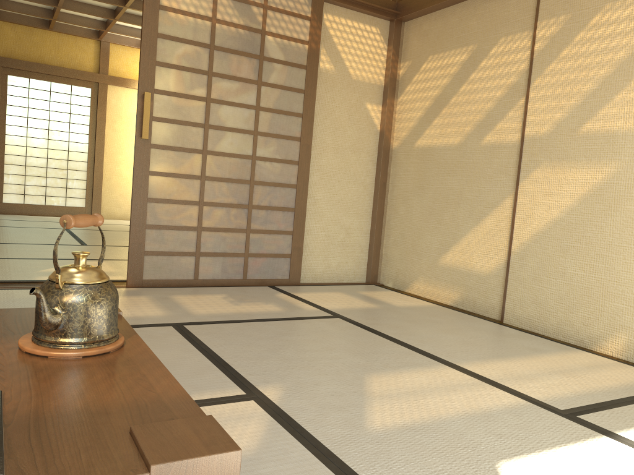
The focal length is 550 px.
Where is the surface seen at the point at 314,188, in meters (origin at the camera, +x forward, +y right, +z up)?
(4.44, -0.02, 0.39)

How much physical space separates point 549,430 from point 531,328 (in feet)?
5.44

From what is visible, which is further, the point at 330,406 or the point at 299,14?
the point at 299,14

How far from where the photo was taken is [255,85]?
397 centimetres

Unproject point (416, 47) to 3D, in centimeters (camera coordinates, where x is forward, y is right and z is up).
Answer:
(447, 81, 155)

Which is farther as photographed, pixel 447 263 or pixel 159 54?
pixel 447 263

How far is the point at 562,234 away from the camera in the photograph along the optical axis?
3.24 metres

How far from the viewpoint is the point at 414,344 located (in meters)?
2.81

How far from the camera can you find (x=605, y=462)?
164 cm

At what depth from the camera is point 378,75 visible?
462 cm

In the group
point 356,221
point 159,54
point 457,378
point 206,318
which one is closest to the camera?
point 457,378

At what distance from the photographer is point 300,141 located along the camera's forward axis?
4205 millimetres

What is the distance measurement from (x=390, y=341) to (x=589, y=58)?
1973 mm

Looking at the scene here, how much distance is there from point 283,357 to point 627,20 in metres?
2.54

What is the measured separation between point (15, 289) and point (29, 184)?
612 centimetres

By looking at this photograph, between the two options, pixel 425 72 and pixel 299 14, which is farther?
pixel 425 72

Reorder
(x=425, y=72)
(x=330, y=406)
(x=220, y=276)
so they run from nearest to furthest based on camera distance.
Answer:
(x=330, y=406)
(x=220, y=276)
(x=425, y=72)

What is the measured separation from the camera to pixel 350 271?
4.70 m

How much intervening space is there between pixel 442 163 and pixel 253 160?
142cm

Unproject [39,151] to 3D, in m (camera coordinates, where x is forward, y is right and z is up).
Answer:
(8.67, -4.38, 1.35)

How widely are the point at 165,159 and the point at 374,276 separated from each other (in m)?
2.04

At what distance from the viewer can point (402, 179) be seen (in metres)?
4.58

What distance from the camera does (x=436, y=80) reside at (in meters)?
4.25
